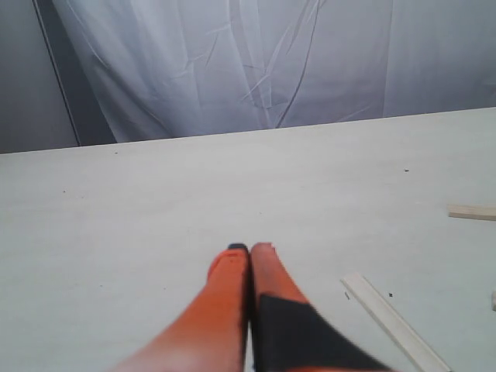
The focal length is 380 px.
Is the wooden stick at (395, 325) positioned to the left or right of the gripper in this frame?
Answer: The answer is right.
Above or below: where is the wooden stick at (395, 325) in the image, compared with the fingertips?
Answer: The wooden stick at (395, 325) appears below the fingertips in the image.
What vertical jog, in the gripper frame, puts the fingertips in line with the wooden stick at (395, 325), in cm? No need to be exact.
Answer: The gripper should go 17 centimetres down.
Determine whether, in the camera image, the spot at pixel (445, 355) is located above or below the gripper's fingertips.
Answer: The spot at pixel (445, 355) appears below the gripper's fingertips in the camera image.
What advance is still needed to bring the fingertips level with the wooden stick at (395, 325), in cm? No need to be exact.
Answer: The wooden stick at (395, 325): 16 centimetres.
